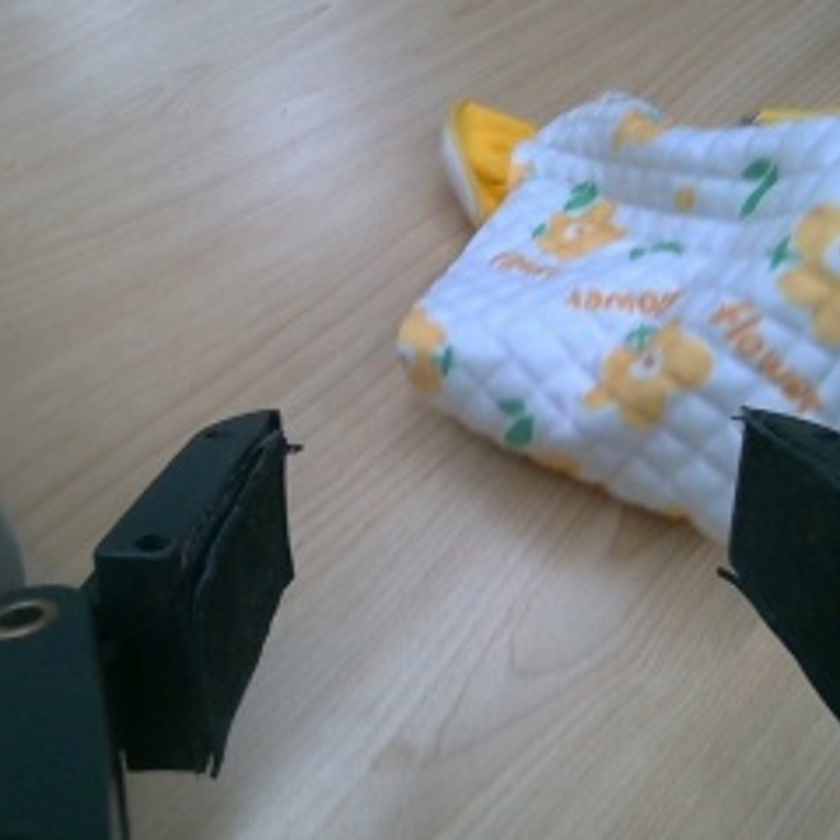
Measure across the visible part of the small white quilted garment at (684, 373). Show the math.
Physical size ~ 11.2 cm
Edge pixels: (676, 517), (700, 129)
Apparent size = sqrt((700 - 676)**2 + (517 - 129)**2) = 389 px
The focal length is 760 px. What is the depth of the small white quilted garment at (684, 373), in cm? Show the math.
Depth = focal length * physical size / apparent size = 760 * 11.2 / 389 = 21.9 cm
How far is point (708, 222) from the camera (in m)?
0.213
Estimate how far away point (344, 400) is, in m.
0.241
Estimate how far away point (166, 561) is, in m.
0.068
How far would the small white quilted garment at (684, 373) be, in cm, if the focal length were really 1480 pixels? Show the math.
Depth = focal length * physical size / apparent size = 1480 * 11.2 / 389 = 42.6 cm
